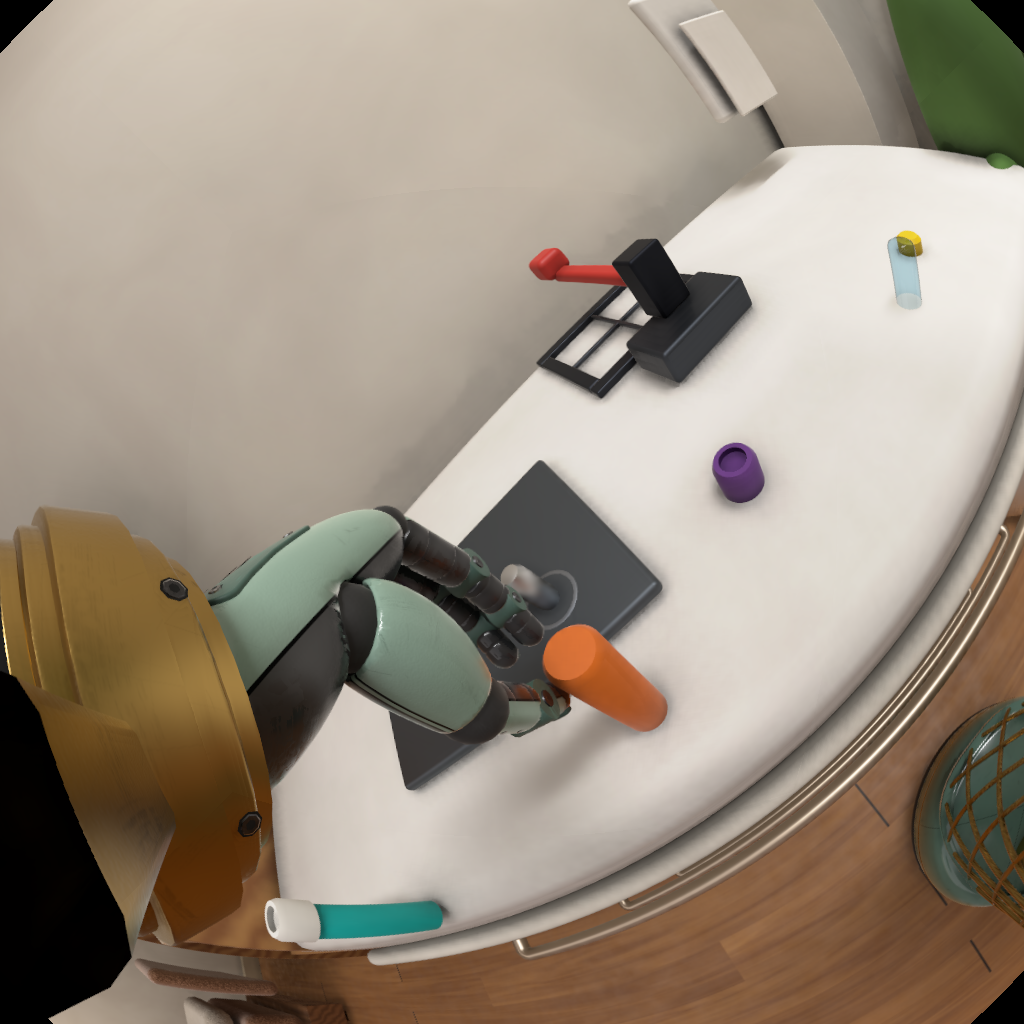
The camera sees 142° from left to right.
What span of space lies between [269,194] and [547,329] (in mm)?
402

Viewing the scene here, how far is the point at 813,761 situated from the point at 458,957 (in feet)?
4.768

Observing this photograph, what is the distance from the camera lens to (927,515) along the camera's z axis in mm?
123

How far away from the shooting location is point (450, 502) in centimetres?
40.6

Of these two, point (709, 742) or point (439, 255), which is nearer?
point (709, 742)

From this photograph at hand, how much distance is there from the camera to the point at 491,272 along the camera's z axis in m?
0.460

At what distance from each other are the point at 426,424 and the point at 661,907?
1.973ft

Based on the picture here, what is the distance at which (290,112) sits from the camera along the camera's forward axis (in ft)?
0.869

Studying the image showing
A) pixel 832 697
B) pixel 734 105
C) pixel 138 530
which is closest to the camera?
pixel 832 697

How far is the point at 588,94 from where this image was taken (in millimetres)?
350

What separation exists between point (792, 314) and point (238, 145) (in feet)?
1.922

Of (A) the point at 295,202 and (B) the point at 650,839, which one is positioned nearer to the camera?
(B) the point at 650,839

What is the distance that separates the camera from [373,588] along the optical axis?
7.8 centimetres

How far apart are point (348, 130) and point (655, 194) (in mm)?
428

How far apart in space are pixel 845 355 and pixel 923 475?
0.098m

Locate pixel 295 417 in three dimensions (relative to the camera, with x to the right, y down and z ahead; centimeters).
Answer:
(-27.5, -12.0, 46.7)

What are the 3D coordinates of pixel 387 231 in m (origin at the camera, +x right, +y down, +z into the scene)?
(-0.146, -0.328, 0.392)

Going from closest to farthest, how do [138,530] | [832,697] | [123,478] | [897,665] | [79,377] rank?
[832,697] → [897,665] → [79,377] → [123,478] → [138,530]

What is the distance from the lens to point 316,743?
1.158 feet

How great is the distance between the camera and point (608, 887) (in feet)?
0.688

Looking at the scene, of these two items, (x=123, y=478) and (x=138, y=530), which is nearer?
(x=123, y=478)

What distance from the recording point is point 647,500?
0.803 ft

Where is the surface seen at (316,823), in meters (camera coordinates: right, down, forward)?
(-0.187, 0.298, 0.286)
